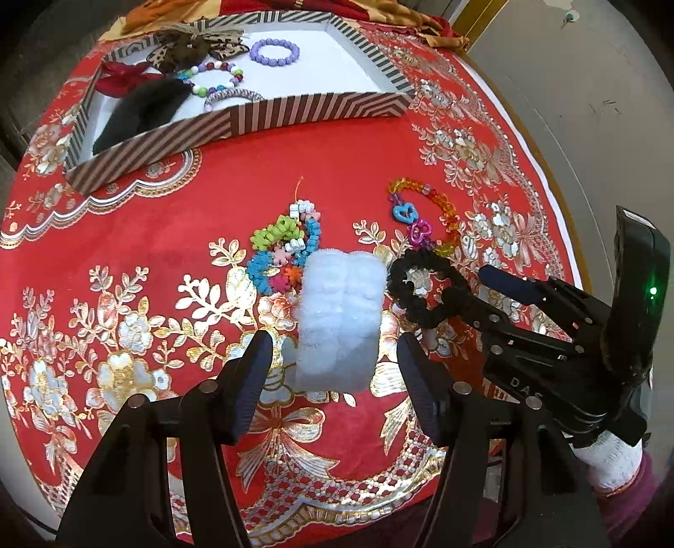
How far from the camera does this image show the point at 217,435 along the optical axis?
0.06m

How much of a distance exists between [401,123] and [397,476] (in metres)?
0.33

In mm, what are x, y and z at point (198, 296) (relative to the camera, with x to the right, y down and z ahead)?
(-86, 14, 150)

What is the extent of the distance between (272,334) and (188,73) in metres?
0.28

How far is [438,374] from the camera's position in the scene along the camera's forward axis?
83 millimetres

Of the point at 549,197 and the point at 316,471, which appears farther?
the point at 549,197

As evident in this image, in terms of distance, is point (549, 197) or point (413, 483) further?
point (549, 197)

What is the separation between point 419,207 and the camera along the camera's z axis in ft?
0.70

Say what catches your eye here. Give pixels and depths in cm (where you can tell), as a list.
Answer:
- fluffy white band (339, 318)
- multicoloured bead bracelet (284, 253)
- striped tray (294, 113): 18.3 cm

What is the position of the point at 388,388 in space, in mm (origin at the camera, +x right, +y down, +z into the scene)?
(38, 79, 167)

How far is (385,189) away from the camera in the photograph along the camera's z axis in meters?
0.21

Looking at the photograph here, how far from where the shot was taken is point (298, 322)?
0.448 feet

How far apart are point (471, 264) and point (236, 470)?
0.824 ft

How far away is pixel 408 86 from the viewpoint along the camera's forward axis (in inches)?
8.24

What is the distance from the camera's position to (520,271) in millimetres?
232

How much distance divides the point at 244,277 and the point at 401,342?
4.14 inches

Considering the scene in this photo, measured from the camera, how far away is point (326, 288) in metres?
0.14

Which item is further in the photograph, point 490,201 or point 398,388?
point 490,201
